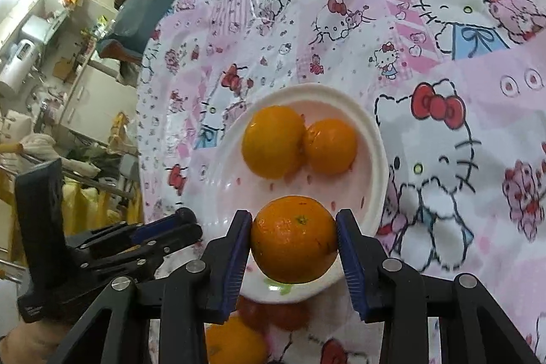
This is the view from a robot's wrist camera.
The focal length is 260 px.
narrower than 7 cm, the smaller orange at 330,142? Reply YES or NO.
YES
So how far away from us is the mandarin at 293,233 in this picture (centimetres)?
roughly 10.1 cm
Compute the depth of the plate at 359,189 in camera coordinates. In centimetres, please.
roughly 19.4 cm
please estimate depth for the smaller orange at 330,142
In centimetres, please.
roughly 19.4 cm
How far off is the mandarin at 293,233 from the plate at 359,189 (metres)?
roughly 0.106 m
